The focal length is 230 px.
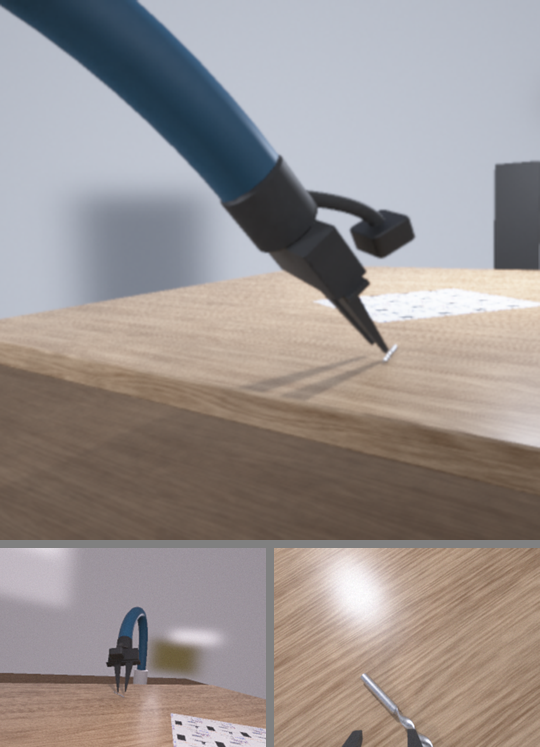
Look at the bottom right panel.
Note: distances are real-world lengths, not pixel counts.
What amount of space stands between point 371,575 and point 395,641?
58 millimetres

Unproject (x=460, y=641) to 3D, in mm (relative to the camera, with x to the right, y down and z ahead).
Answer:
(29, -3, 124)

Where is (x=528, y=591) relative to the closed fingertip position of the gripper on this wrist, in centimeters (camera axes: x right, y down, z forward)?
(7.9, -7.0, 3.0)

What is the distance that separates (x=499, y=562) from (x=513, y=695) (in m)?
0.085

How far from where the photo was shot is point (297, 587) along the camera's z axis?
169 mm

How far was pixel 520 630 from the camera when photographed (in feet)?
0.394

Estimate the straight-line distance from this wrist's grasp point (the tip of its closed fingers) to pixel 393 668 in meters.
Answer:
0.036

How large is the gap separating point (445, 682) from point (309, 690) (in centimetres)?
7.6

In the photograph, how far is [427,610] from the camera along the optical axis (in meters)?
0.137

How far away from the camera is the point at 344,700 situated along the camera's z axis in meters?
0.121

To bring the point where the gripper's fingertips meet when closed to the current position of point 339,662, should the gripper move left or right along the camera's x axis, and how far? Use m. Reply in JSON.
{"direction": "left", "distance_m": 0.030}

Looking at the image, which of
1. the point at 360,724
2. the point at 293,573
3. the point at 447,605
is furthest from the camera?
the point at 293,573

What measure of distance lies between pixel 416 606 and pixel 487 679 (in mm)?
60

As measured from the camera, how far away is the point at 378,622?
0.140 meters

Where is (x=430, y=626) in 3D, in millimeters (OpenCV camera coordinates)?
(13, -12, 132)

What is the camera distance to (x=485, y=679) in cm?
11.2

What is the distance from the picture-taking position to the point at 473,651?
12.0cm

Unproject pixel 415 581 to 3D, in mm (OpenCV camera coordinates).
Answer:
(6, -43, 150)

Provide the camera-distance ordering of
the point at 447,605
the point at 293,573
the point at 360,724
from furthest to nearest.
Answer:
the point at 293,573 > the point at 447,605 > the point at 360,724

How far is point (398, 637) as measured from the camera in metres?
0.132

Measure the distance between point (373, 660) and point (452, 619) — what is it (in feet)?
0.165

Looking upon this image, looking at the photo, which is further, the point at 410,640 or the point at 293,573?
the point at 293,573

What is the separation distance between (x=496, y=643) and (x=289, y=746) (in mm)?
118

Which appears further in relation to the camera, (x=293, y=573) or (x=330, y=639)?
(x=293, y=573)

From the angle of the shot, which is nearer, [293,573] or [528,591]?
[528,591]

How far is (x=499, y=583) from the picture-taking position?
0.448 feet
